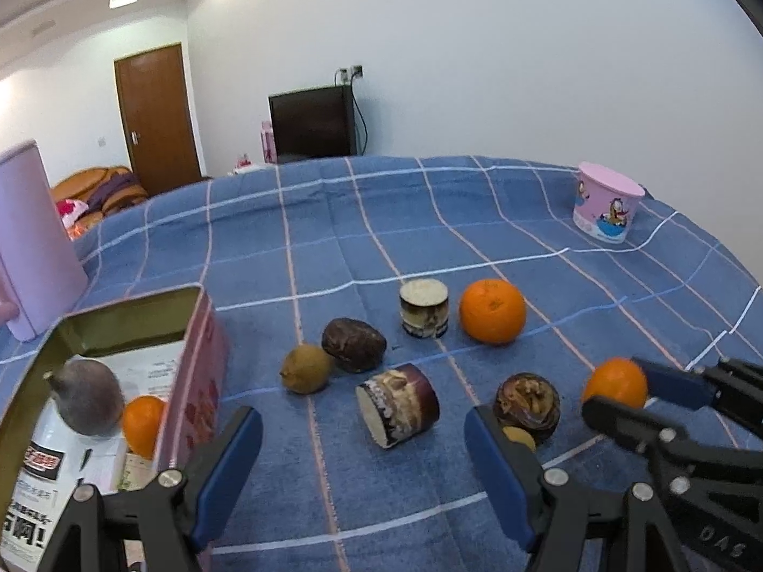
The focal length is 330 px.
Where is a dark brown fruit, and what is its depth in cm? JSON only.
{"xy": [354, 344], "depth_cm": 18.1}
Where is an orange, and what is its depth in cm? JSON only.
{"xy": [492, 310], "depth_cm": 18.8}
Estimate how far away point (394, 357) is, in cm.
20.2
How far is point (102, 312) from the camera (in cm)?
18.9
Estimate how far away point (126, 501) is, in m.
0.061
